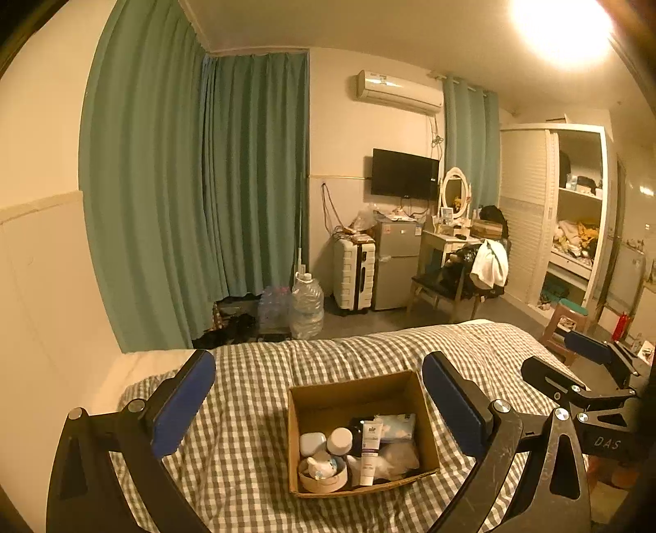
[INFO] Euclidean distance the white jar at pixel (340, 440) to the spot at (245, 258) (m): 2.096
[INFO] grey checked cover pixel: (254, 484)
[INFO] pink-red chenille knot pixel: no pink-red chenille knot visible
[INFO] open cardboard box (x, y): (348, 393)
[INFO] which farther the white tube or the spot at (267, 159): spot at (267, 159)
